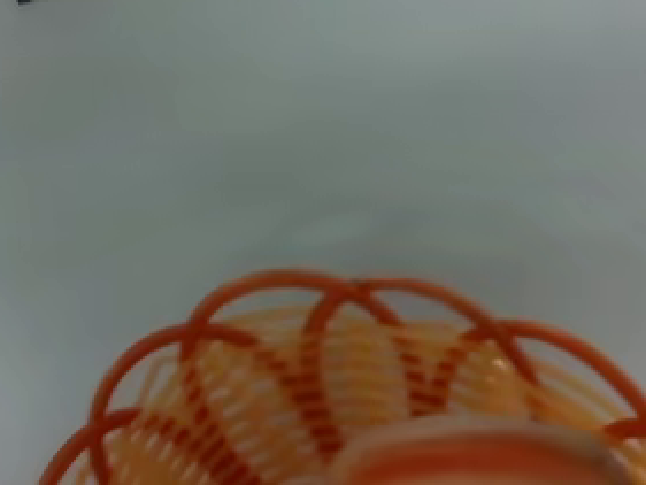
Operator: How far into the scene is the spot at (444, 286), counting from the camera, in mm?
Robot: 269 mm
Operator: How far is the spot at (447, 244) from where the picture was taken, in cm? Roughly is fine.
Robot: 27 cm
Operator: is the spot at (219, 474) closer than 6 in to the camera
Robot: No
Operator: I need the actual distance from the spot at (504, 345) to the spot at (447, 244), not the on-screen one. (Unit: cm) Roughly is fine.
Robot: 3 cm
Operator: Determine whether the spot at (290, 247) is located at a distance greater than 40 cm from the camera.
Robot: No
